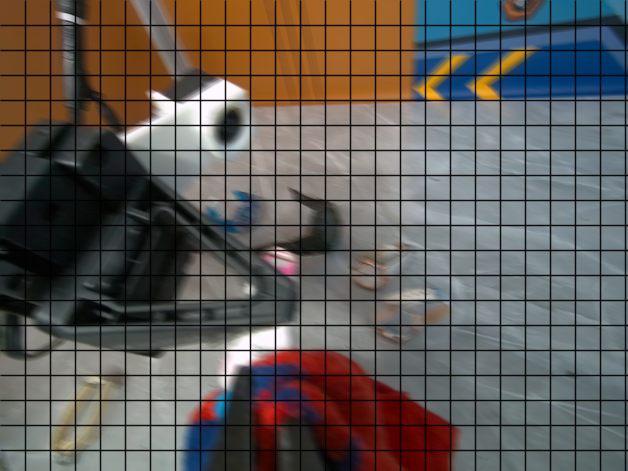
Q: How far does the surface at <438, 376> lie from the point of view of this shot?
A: 24.9 cm
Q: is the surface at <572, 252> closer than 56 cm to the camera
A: yes
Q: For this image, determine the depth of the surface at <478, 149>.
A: 40.5 cm
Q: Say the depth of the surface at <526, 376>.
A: 23.9 cm
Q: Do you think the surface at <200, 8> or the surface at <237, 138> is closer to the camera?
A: the surface at <237, 138>
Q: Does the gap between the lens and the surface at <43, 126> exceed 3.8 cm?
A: yes
